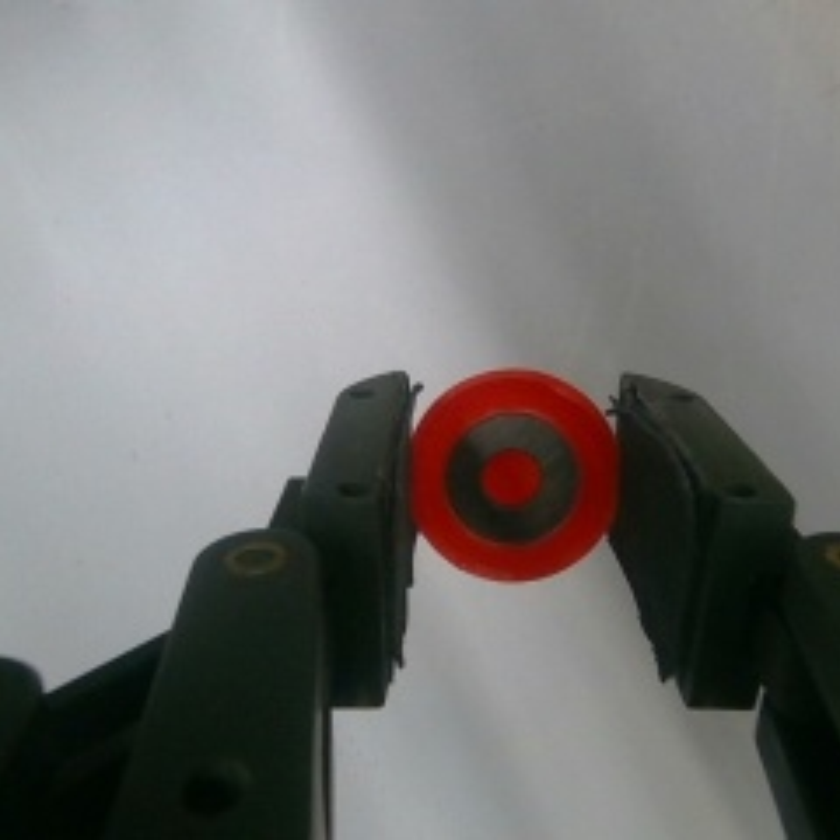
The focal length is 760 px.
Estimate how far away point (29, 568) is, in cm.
19.4
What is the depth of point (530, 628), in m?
0.189
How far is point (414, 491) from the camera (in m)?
0.090
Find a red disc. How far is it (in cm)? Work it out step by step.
Position in the image: (498, 393)
Edges: (516, 372), (516, 579)
Size in pixels = 579 − 372 = 207 px
Real size ≈ 2.5 cm
Distance = focal length × real size / size in pixels = 760 × 2.5 / 207 = 9.2 cm
